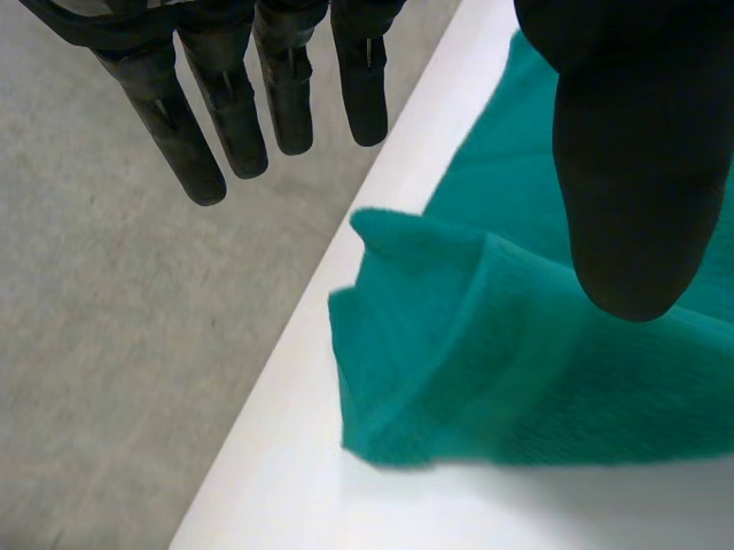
Tell which is farther away: the spot at column 54, row 47 or the spot at column 357, row 455. -> the spot at column 54, row 47
Tell which is farther away: the spot at column 256, row 280 or the spot at column 601, row 502. -> the spot at column 256, row 280
Tell which is farther away: the spot at column 196, row 513 or the spot at column 306, row 219. -> the spot at column 306, row 219
how about the spot at column 33, row 426, is it farther than 31 centimetres from the camera
Reply YES or NO. -> YES
